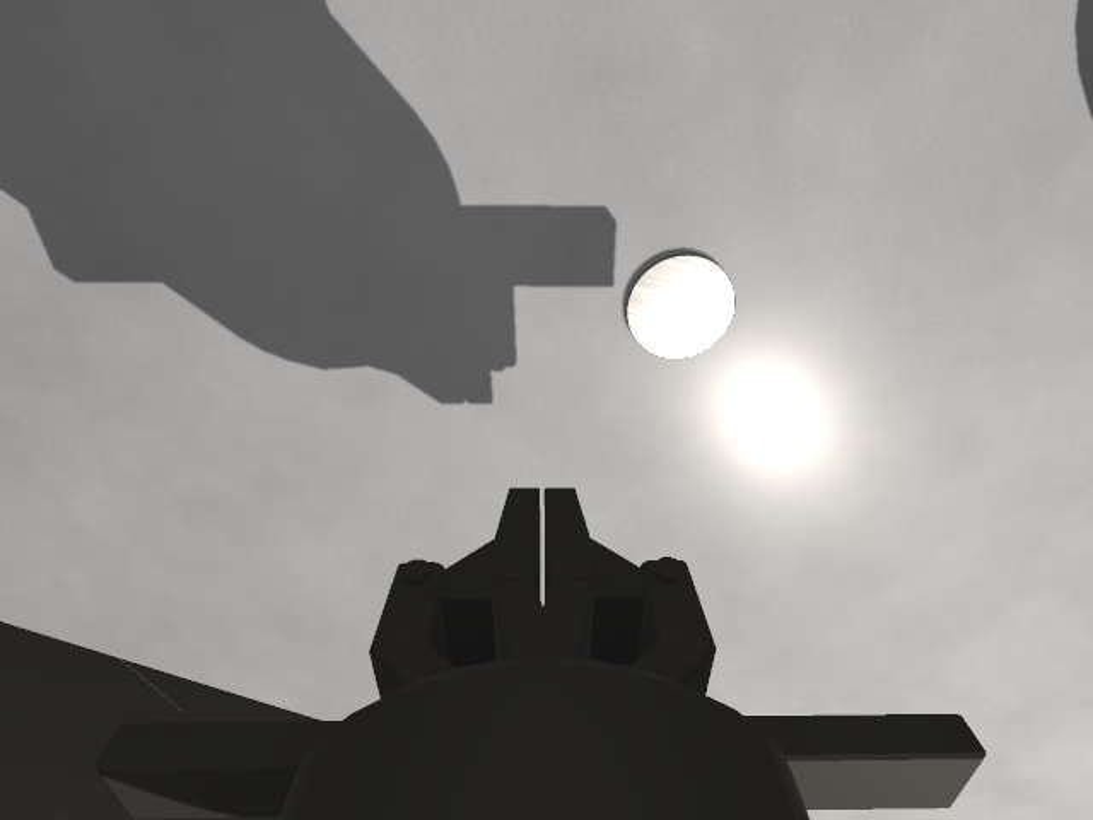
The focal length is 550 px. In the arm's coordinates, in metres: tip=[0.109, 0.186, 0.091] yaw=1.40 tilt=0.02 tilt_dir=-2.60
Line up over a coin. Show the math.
Coin: pixel (680, 306)
Spot straight below the gripper: (544, 436)
Gap right in the picture ≈ 0.032 m
Gap up in the picture ≈ 0.037 m
Picture right, in the arm's axes = (cos(yaw), sin(yaw)) = (cos(1.40), sin(1.40)) = (0.170, 0.985)
Picture up, in the arm's axes = (-sin(yaw), cos(yaw)) = (-0.985, 0.170)
Move = gap right × picture right + gap up × picture up = 0.032 × (0.170, 0.985) + 0.037 × (-0.985, 0.170) = (-0.031, 0.038) m
Target = tip + move = (0.109, 0.186) + (-0.031, 0.038) = (0.078, 0.224) m
Length of the move = √((-0.031)² + 0.038²) = 0.049 m
Lined up to begin with (within 0.02 m)? 0.049 ≥ 0.02, so no
